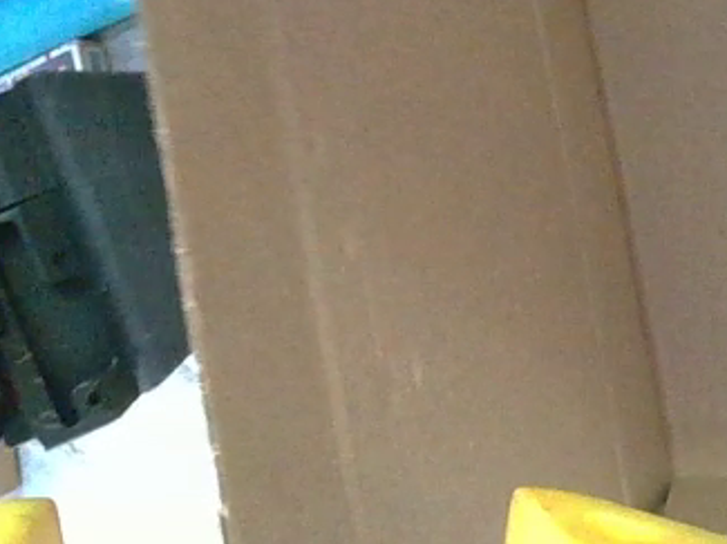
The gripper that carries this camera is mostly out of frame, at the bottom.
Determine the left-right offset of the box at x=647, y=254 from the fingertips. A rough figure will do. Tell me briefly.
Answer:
Maybe 126 mm to the right.
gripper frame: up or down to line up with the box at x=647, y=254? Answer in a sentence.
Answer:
Move down.
